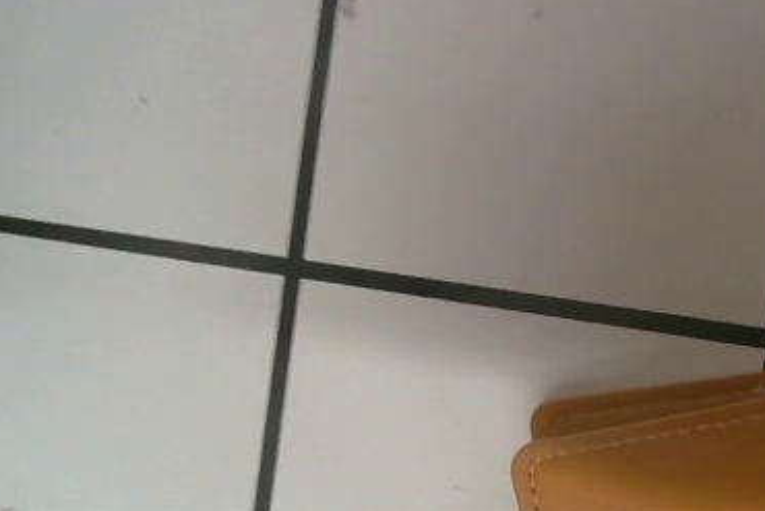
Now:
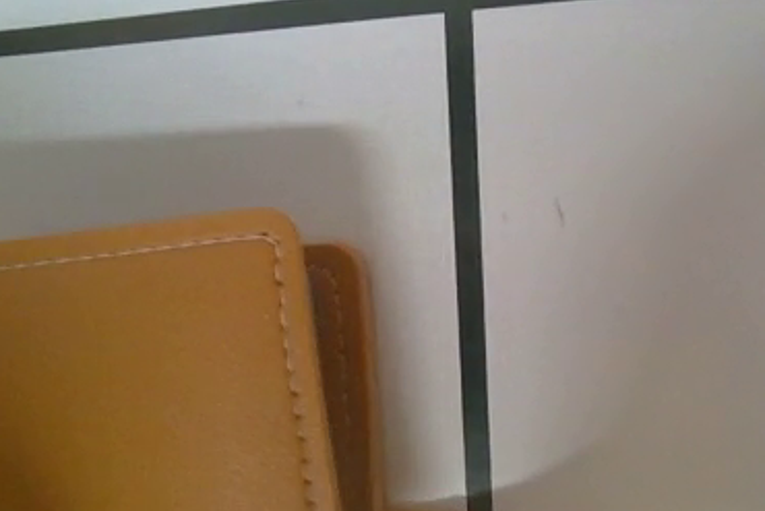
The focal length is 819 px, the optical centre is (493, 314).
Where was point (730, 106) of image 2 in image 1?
out of view
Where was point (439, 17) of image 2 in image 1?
[762, 352]
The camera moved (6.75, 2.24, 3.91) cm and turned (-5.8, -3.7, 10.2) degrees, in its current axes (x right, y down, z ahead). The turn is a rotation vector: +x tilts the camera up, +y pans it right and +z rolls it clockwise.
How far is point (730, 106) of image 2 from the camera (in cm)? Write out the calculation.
Same point in image 1: out of view, so can't triangulate
Estimated depth ≈ 10.5 cm
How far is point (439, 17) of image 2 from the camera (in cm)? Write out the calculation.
Same point in image 1: (762, 352)
Lens distortion: small
Corrected for the turn = (762, 352) rotated by (5.8, 3.7, -10.2) degrees = (818, 215)
Parallax in x = 818 − 439 = 379 px
Pixels from centre = 818 − 493 = 325 px
Depth = (focal length × move right − pixels from centre × move ahead) / parallax = (819 × 6.75 − 325 × 3.91) / 379 = (5528.25 − 1270.75) / 379 = 4257.5 / 379 = 11.2 cm
